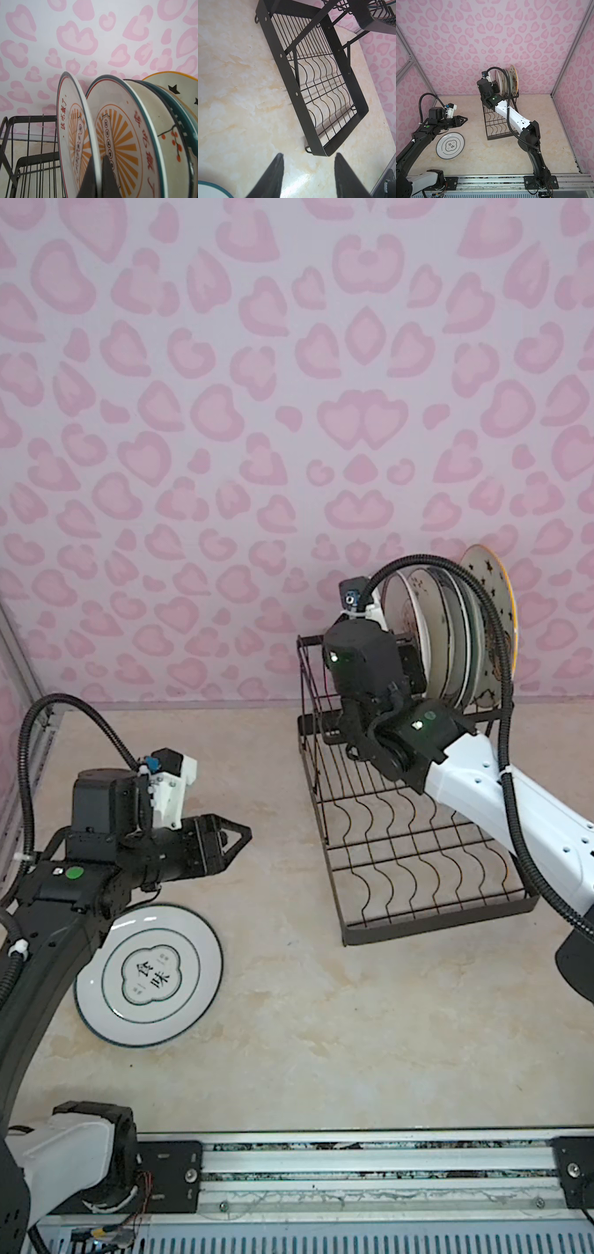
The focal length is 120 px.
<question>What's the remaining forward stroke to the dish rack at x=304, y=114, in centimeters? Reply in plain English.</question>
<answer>Only counting the approach direction, the dish rack at x=304, y=114 is forward of the fingertip plane by 16.7 cm.</answer>
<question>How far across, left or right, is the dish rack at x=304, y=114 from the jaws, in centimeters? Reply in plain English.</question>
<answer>The TCP must translate sideways to align with the dish rack at x=304, y=114, by 0.5 cm to the left.</answer>
